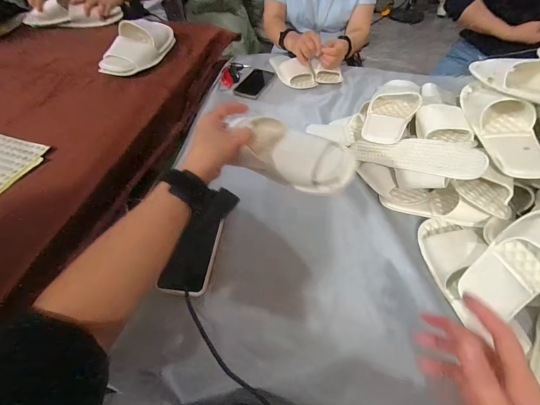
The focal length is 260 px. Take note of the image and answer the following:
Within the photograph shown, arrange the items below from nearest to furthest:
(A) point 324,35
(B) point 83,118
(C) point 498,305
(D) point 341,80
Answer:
(C) point 498,305
(B) point 83,118
(D) point 341,80
(A) point 324,35

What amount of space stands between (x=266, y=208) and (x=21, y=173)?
416 millimetres

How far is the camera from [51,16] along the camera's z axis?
2.382 feet

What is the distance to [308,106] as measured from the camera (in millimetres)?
731

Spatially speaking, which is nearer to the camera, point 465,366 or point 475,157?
point 465,366

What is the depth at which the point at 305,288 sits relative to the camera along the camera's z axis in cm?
43.6

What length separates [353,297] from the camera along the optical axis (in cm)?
42.1

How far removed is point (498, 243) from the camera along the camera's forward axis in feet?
1.308

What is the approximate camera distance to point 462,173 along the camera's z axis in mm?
408

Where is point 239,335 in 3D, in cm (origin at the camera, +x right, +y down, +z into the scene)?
(-4.4, 19.4, 38.0)

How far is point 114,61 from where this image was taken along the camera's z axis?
1.916 ft

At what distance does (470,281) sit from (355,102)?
55.5 centimetres

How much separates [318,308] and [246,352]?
0.126 m

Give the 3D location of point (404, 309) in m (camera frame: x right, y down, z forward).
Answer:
(0.205, 0.163, 0.396)

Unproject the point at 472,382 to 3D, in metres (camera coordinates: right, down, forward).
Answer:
(0.182, 0.162, 0.234)

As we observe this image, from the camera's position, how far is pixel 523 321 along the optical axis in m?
0.391

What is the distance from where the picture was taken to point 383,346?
1.200 ft

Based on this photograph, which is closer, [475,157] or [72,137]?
[475,157]

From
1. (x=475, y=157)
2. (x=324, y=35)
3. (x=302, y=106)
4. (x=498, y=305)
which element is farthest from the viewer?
(x=324, y=35)

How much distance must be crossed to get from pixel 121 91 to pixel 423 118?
65.7cm

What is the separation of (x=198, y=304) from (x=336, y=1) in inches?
40.87

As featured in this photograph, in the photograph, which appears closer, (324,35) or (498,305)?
(498,305)

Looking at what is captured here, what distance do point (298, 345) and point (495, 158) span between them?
1.494 ft
